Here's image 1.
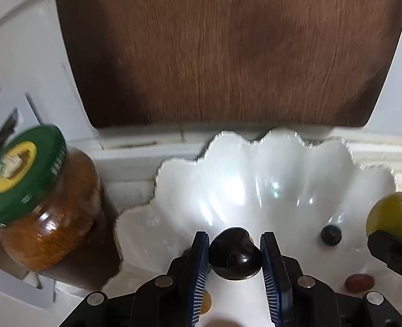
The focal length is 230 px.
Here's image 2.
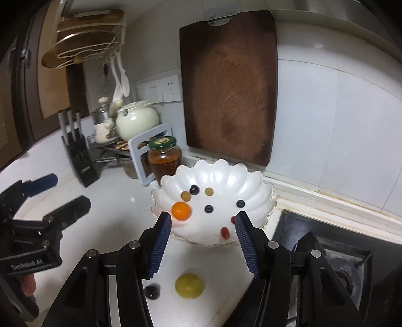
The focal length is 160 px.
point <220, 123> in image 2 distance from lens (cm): 39
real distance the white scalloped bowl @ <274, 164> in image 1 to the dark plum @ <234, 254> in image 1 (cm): 14
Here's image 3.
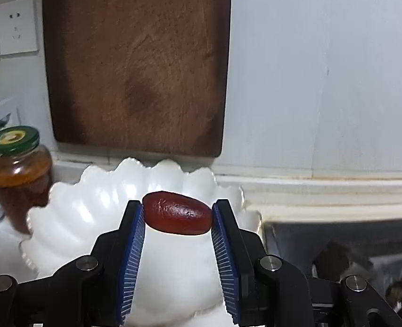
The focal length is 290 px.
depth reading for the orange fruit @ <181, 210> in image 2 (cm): 34
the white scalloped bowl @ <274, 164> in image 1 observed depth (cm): 23
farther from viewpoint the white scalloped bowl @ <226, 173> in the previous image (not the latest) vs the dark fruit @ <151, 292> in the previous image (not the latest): white scalloped bowl
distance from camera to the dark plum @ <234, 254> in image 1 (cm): 11
